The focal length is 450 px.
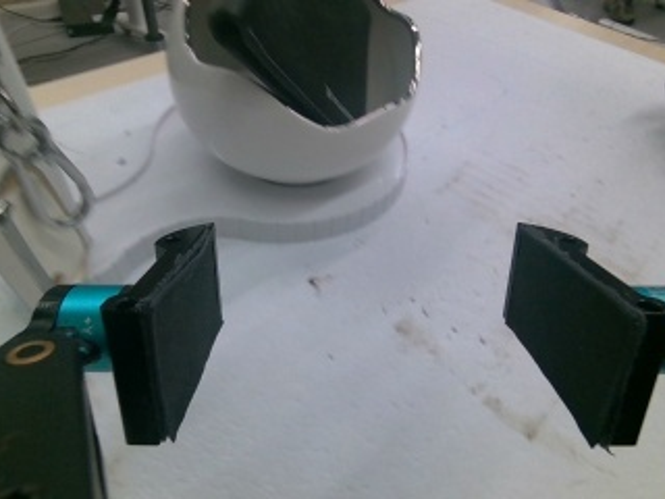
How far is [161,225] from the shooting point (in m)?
0.232

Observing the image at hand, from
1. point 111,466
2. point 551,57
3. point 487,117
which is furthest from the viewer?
point 551,57

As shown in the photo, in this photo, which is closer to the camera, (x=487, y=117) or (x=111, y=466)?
(x=111, y=466)

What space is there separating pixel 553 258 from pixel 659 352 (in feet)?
0.084

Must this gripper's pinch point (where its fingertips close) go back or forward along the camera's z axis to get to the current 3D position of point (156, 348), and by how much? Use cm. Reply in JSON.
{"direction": "back", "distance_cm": 4.1}

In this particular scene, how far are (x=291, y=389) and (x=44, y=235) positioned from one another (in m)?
0.126

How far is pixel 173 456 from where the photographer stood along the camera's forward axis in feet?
0.551

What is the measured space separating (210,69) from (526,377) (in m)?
0.198

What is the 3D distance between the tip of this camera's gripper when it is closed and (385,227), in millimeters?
155

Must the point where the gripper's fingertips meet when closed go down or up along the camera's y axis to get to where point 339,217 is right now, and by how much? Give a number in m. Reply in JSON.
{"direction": "up", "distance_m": 0.025}

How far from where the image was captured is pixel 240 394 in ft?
0.615

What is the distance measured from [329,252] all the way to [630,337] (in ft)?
0.603

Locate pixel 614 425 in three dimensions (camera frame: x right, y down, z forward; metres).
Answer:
(0.047, 0.029, 0.075)

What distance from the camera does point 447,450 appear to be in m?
0.180

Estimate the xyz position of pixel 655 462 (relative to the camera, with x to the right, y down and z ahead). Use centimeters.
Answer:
(13.2, 8.7, 18.6)

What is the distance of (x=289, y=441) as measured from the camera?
176mm

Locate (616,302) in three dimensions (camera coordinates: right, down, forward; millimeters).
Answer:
(47, 9, 75)

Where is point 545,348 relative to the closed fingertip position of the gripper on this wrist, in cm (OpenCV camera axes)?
(3.6, 1.3, -2.0)

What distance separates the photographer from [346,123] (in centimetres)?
22.7

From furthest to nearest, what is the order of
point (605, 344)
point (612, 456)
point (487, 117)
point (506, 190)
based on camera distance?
point (487, 117), point (506, 190), point (612, 456), point (605, 344)

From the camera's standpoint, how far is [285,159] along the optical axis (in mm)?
221

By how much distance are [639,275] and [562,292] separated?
216 mm

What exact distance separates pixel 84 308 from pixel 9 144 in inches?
5.30

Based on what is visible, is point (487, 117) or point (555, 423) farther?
point (487, 117)

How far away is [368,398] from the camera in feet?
0.631

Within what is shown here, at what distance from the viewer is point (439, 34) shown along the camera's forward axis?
48.4cm

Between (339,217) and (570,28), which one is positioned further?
(570,28)
